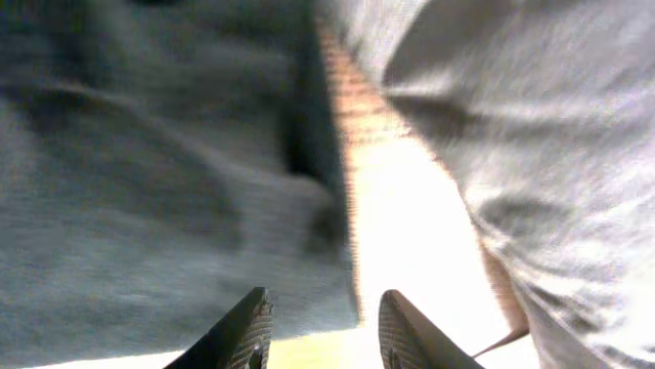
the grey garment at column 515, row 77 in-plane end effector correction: 3.1 centimetres to the right / 6.4 centimetres up
